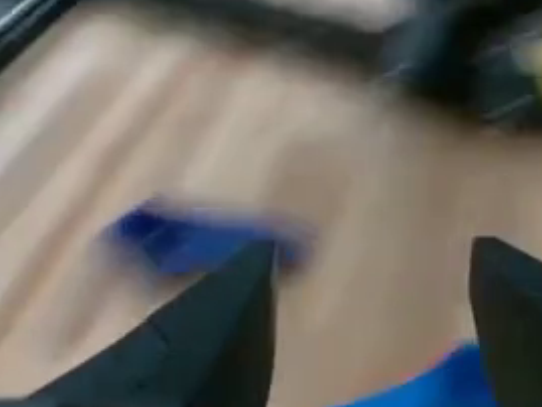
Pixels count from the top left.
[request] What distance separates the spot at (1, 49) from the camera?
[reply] 0.556 metres
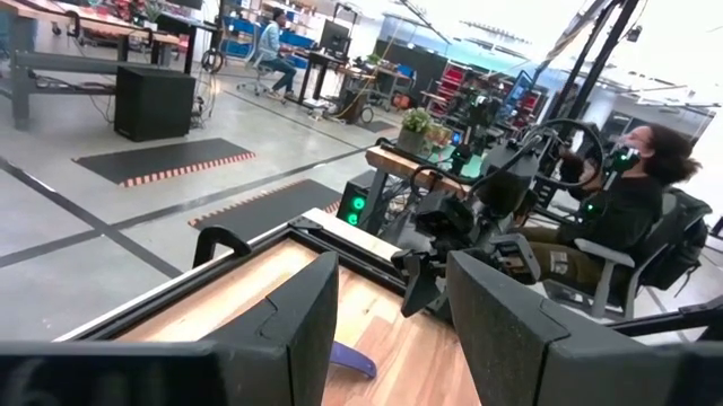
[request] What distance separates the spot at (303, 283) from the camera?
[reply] 0.081 metres
